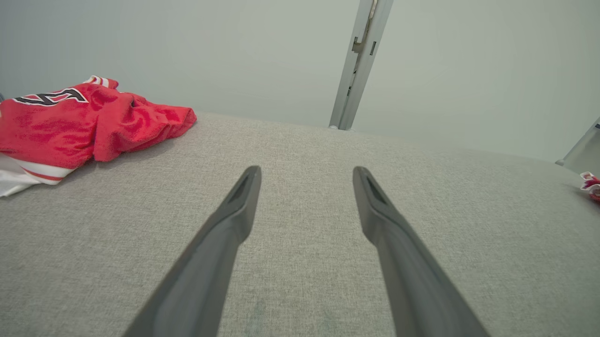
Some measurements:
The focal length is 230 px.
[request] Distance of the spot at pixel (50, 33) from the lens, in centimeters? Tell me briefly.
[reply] The range from the camera to the spot at pixel (50, 33) is 53.4 centimeters.
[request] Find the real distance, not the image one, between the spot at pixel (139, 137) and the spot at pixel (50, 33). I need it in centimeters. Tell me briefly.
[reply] distance from the spot at pixel (139, 137) to the spot at pixel (50, 33) is roughly 62.1 centimeters
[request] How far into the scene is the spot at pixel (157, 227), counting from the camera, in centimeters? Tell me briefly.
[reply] From where the picture was taken, the spot at pixel (157, 227) is about 19.2 centimeters away.
